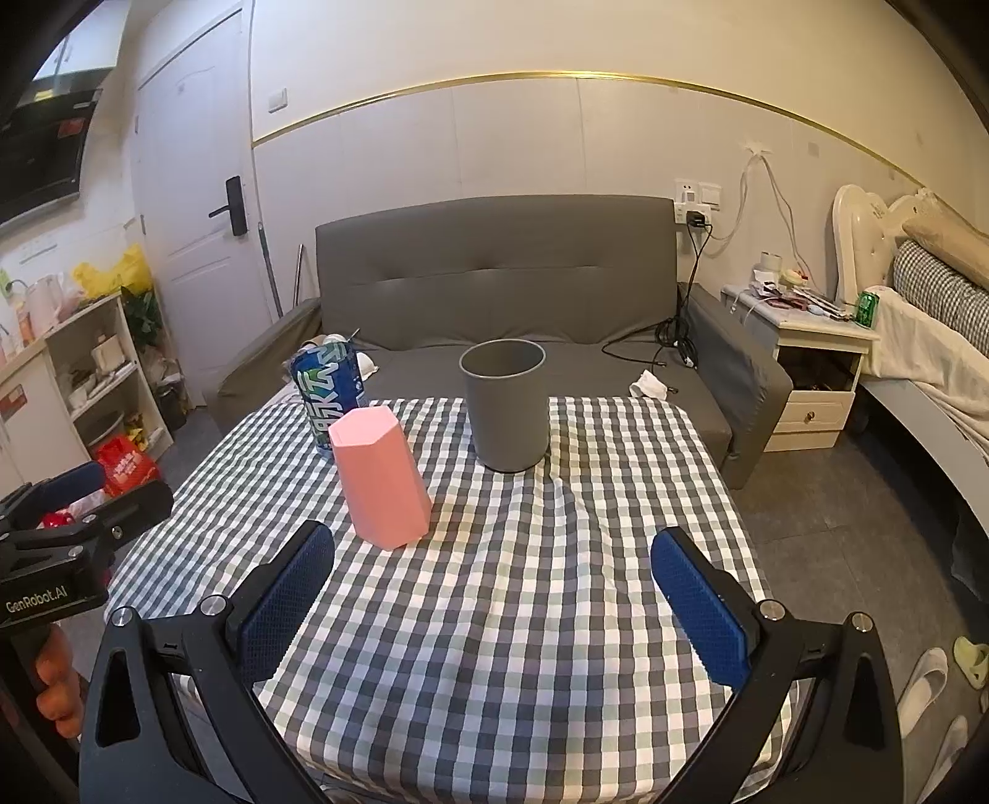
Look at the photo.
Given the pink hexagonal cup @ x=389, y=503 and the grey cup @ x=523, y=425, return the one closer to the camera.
The pink hexagonal cup

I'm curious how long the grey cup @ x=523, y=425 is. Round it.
Approximately 5 inches

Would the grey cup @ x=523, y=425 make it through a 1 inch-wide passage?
No

